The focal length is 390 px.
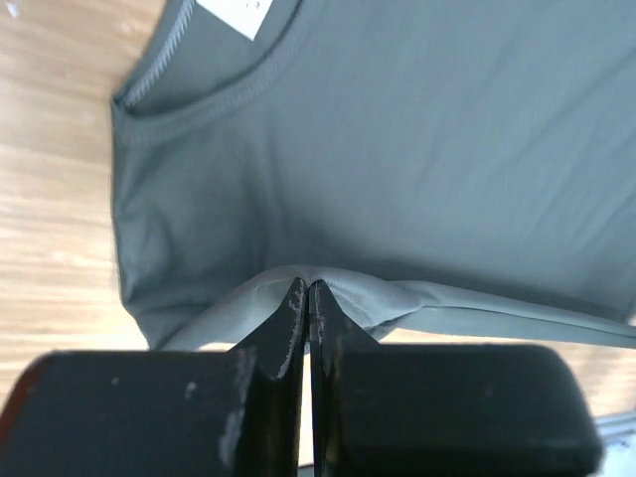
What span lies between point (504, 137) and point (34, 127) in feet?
0.942

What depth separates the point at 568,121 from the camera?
302 millimetres

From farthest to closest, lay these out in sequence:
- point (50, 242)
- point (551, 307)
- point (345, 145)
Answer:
point (551, 307) → point (345, 145) → point (50, 242)

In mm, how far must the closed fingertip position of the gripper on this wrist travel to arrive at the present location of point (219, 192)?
99

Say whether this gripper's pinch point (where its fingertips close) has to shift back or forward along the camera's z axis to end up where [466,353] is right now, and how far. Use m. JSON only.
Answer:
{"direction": "back", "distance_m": 0.115}

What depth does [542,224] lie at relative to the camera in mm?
339

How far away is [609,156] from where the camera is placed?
33.7 cm

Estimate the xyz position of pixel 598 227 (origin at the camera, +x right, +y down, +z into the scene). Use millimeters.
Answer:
(270, -13, 373)

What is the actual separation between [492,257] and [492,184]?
69 millimetres

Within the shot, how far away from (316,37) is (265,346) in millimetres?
177

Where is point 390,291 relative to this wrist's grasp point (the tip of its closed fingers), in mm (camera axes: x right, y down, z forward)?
(55, 19, 136)

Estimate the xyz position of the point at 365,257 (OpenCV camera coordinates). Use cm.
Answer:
(3.3, 1.2, 27.8)

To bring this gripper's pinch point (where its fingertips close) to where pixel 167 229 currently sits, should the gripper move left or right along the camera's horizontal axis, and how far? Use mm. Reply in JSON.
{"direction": "left", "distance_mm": 81}

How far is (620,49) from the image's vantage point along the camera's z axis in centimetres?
29.2

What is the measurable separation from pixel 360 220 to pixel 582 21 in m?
0.209

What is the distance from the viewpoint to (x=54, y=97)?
174 mm

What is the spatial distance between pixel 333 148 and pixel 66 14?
14.1cm

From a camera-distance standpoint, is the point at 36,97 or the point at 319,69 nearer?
the point at 36,97

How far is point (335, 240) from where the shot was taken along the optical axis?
10.32 inches

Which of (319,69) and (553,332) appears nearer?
(319,69)

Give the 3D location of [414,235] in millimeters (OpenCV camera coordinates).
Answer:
(71, -4, 287)

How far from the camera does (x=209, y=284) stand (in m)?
0.239

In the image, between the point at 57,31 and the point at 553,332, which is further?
the point at 553,332

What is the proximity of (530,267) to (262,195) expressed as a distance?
26.6 centimetres

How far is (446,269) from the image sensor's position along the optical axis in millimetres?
315

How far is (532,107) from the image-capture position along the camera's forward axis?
28.2 centimetres

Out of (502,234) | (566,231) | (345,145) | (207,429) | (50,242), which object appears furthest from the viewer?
(566,231)
